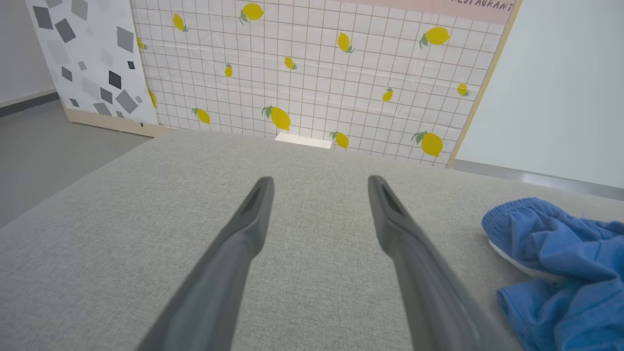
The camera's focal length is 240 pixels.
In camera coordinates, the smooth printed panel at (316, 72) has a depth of 82 cm.
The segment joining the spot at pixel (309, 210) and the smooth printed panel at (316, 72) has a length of 66 cm.
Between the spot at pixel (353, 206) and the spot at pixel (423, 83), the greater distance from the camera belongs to the spot at pixel (423, 83).
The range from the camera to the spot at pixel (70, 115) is 114 cm.
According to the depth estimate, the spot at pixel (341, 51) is 77 cm from the camera.
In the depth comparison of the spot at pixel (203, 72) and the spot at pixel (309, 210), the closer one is the spot at pixel (309, 210).
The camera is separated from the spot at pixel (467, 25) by 67 cm.
